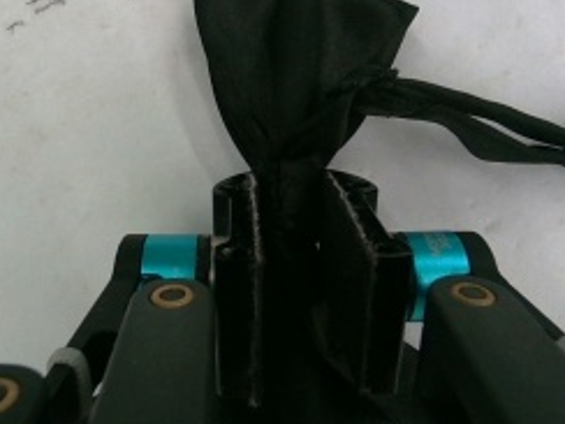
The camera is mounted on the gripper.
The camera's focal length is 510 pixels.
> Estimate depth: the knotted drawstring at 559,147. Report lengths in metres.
Somewhere near 0.107m.
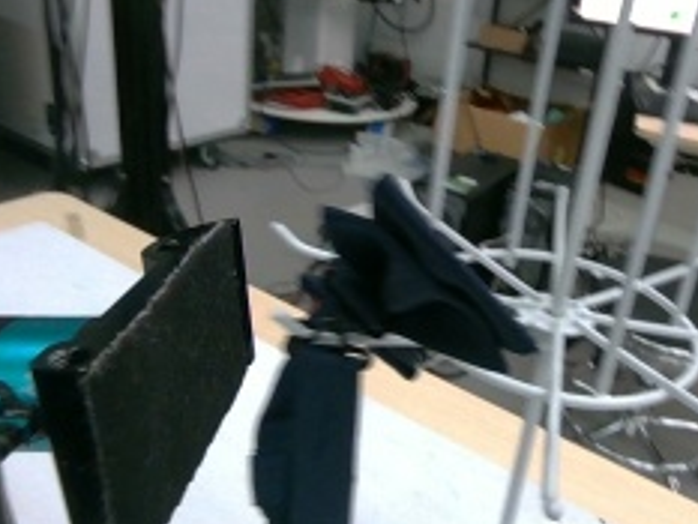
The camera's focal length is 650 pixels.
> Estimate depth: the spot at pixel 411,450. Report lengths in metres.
Somewhere near 0.441m.
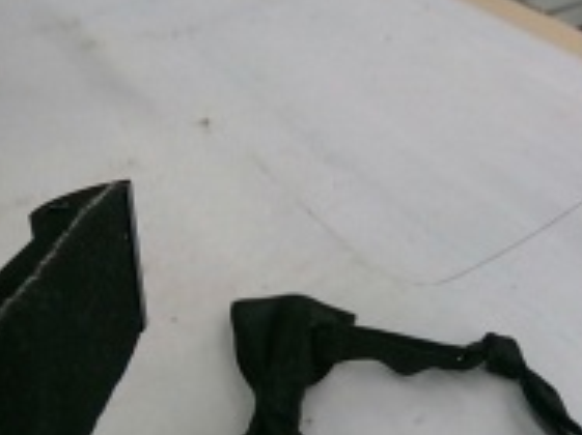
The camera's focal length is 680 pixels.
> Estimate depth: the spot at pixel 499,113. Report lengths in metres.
Somewhere near 0.384m.
